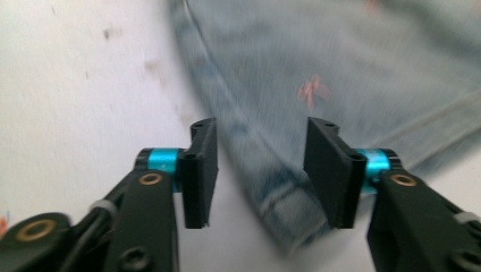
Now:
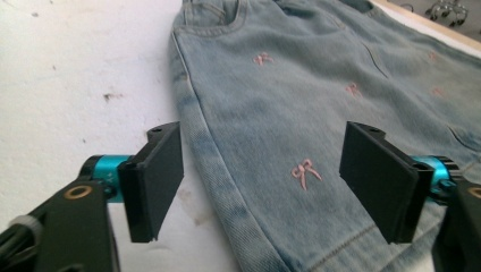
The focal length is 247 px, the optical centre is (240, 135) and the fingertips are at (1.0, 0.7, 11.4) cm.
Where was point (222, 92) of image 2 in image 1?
[223, 16]
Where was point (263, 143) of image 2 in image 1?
[266, 61]
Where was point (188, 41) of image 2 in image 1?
out of view
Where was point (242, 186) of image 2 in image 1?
[244, 104]
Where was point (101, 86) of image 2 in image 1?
[100, 23]
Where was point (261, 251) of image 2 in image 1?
[262, 162]
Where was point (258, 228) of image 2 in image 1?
[260, 142]
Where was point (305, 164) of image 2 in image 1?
[313, 80]
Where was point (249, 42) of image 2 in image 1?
out of view
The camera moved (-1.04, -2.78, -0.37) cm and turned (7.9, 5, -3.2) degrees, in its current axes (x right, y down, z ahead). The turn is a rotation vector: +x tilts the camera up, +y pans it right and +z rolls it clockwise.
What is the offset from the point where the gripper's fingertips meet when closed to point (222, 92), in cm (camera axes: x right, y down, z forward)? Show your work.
In image 1: (223, 16)
Lens distortion: small
Corrected for the turn = (223, 16) rotated by (-7.9, -5, 3.2) degrees = (208, 53)
Parallax in y = 53 - 92 = -39 px
Pixels from centre = 53 - 135 = -82 px
Depth = (focal length * move down - pixels from centre * move ahead) / parallax = (247 * (-2.78) - (-82) * (-0.37)) / (-39) = (-686.66 - 30.34) / (-39) = -717 / (-39) = 18.4 cm
Right of the camera = (x - centre x) * depth / focal length = (222 - 240) * 18.4 / 247 = -1.3 cm
Down from the camera = (y - centre y) * depth / focal length = (92 - 135) * 18.4 / 247 = -3.2 cm
From the fingertips = (right, down, depth) - fingertips = (-1.3, -3.2, 18.4) - (1.0, 0.7, 11.4) = (-2.3, -3.9, 7.0) cm
If I closed now, would that point be between the fingertips? no
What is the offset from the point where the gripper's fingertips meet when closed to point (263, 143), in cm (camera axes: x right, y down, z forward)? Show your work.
In image 1: (266, 61)
Lens distortion: small
Corrected for the turn = (266, 61) rotated by (-7.9, -5, 3.2) degrees = (247, 98)
Parallax in y = 98 - 143 = -45 px
Pixels from centre = 98 - 135 = -37 px
Depth = (focal length * move down - pixels from centre * move ahead) / parallax = (247 * (-2.78) - (-37) * (-0.37)) / (-45) = (-686.66 - 13.69) / (-45) = -700.35 / (-45) = 15.6 cm
Right of the camera = (x - centre x) * depth / focal length = (263 - 240) * 15.6 / 247 = 1.5 cm
Down from the camera = (y - centre y) * depth / focal length = (143 - 135) * 15.6 / 247 = 0.5 cm
From the fingertips = (right, down, depth) - fingertips = (1.5, 0.5, 15.6) - (1.0, 0.7, 11.4) = (0.5, -0.2, 4.2) cm
If I closed now, would that point be between the fingertips? no
